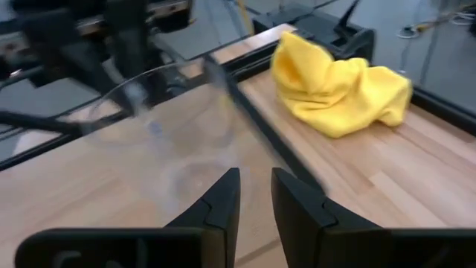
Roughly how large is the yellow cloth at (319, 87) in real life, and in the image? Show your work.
Real size ≈ 22.7 cm
Opposite edges: (271, 70), (405, 118)
Apparent size = √((405 − 271)² + (118 − 70)²) = 142 px
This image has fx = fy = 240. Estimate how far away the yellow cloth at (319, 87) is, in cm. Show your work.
Depth = focal length × real size / apparent size = 240 × 22.7 / 142 = 38.4 cm
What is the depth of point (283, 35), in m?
0.41
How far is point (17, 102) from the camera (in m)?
2.03
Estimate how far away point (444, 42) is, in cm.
194.2
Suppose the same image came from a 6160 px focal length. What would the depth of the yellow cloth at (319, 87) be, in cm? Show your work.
Depth = focal length × real size / apparent size = 6160 × 22.7 / 142 = 984.7 cm
